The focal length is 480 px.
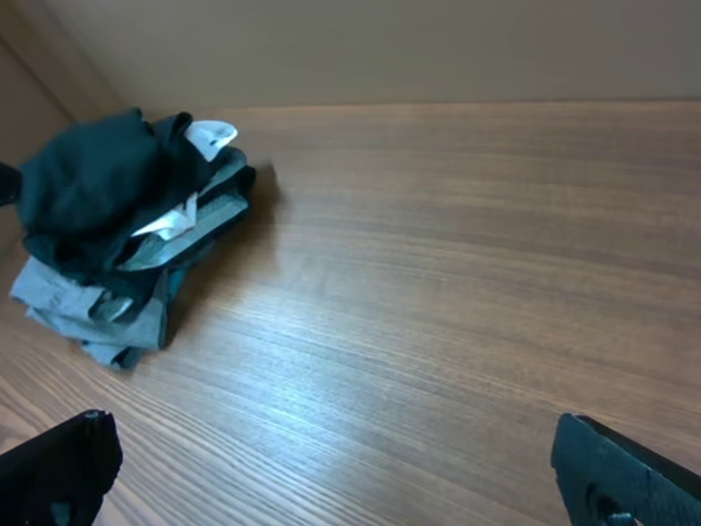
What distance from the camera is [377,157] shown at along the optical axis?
64.1cm

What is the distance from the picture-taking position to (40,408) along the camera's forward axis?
1.894ft

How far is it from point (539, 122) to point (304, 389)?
0.418m

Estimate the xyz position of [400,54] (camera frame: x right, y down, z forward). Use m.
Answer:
(0.066, -0.273, 0.620)

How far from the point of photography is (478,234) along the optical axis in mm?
512

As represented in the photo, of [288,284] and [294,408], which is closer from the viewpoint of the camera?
[294,408]

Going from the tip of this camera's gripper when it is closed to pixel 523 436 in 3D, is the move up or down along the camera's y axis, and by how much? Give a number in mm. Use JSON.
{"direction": "down", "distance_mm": 105}

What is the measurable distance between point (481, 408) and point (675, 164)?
319 millimetres

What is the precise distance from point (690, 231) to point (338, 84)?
1.597ft

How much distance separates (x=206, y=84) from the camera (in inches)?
32.28

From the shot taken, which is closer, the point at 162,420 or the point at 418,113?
the point at 162,420

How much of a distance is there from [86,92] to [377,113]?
60.5 centimetres

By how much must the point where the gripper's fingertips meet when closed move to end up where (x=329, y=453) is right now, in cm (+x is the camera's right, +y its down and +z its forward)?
(-1.6, 13.7, 33.2)

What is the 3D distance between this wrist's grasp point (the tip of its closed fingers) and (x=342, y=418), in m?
0.364

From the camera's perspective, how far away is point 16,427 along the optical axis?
573mm

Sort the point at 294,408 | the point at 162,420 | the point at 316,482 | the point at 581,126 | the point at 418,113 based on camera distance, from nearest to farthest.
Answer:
the point at 316,482 → the point at 294,408 → the point at 162,420 → the point at 581,126 → the point at 418,113

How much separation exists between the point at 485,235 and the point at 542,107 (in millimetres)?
206

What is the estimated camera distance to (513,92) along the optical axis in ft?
1.981

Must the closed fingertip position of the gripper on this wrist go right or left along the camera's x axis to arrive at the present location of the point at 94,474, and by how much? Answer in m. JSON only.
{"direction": "left", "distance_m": 0.044}

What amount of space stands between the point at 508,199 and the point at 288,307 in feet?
0.897

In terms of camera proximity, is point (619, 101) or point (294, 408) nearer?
point (294, 408)

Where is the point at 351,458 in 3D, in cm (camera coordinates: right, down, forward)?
(0.0, 17.2, 41.8)

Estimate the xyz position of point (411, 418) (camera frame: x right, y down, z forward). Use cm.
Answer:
(5.3, 13.8, 42.2)

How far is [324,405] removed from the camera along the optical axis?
0.456 m

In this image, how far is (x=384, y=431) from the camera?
1.384 ft

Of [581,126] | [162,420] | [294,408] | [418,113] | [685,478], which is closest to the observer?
[685,478]

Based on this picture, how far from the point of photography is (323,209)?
0.616m
